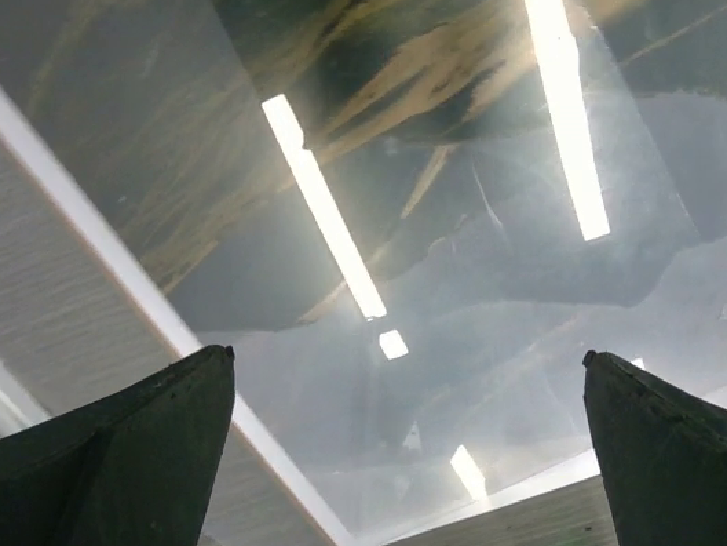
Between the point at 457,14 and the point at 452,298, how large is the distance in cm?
11.8

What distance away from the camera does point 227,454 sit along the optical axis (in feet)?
1.06

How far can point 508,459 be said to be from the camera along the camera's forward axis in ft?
1.02

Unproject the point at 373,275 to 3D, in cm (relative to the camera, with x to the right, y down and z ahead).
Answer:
(0.5, 0.1, 26.5)

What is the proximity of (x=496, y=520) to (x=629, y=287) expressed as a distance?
6.48 inches

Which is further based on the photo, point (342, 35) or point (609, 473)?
point (342, 35)

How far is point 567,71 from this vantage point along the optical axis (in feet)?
0.71

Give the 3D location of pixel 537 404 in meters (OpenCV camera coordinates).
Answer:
(0.089, 0.067, 0.293)

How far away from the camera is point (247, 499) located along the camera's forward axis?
340 millimetres

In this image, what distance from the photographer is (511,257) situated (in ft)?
0.84

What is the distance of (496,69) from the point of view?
0.22m

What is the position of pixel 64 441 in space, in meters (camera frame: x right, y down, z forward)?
(-0.043, 0.024, 0.089)

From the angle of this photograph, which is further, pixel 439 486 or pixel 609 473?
pixel 439 486

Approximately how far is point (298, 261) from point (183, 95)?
0.262ft

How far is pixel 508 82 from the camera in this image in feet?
0.73

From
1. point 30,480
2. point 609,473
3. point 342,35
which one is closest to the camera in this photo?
point 30,480

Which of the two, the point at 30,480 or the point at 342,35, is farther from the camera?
the point at 342,35

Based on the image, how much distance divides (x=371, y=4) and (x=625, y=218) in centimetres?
13.3

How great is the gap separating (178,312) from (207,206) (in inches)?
2.23

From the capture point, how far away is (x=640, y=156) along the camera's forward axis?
231mm

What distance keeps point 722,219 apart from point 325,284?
17.4 cm

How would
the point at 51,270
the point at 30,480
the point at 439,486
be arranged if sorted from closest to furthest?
the point at 30,480, the point at 51,270, the point at 439,486

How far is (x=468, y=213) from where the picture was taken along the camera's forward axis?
0.812 ft
